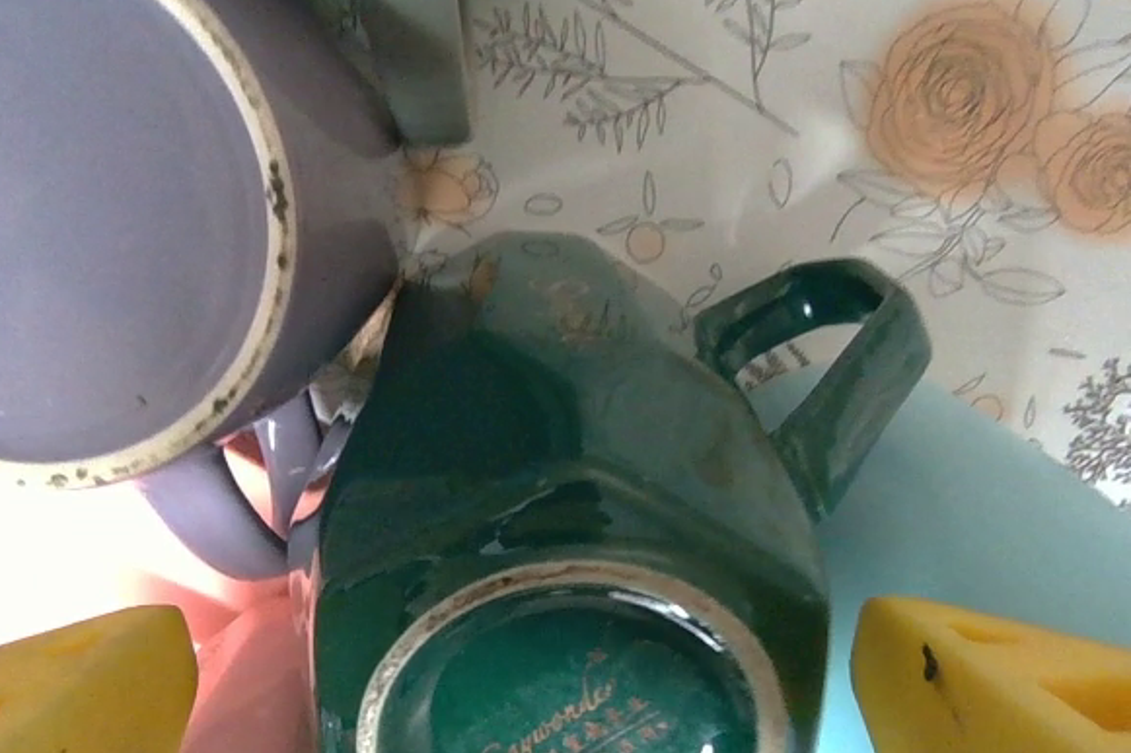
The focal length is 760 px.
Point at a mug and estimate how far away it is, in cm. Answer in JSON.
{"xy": [561, 596], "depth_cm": 7.6}
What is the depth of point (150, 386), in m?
0.098
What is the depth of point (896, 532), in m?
0.133
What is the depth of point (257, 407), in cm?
10.8
